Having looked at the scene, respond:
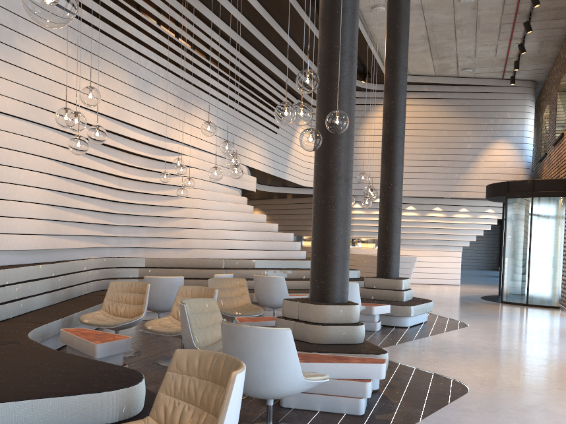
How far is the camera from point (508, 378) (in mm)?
5649

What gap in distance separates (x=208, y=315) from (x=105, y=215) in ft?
14.6

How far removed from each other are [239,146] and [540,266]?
700cm

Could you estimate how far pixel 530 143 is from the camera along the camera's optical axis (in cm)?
1750

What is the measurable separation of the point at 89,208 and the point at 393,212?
4.81 meters

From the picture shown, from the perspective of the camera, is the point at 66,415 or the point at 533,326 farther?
the point at 533,326

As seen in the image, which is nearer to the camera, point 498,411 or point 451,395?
point 498,411

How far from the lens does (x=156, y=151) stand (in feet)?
30.6

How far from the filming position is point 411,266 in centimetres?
1765

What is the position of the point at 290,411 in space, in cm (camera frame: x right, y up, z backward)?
(6, -150, -428)

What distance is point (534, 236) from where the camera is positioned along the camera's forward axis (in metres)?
12.9

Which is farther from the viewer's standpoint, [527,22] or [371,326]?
[527,22]

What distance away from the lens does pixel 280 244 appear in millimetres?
11537

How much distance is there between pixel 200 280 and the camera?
10.0m

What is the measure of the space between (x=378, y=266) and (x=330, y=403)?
5.66 meters

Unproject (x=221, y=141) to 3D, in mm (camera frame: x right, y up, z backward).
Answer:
(-1198, 1372, -11505)

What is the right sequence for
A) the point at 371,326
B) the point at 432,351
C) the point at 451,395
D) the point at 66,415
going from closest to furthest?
the point at 66,415 < the point at 451,395 < the point at 432,351 < the point at 371,326

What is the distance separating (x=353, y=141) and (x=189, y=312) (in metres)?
2.24

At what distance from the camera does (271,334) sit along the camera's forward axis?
11.3ft

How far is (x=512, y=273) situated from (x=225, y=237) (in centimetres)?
672

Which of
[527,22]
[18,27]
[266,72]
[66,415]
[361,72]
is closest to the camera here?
[66,415]

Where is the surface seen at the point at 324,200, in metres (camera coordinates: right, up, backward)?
(0.39, 0.10, -5.51)

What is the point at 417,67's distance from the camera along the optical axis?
16.5m
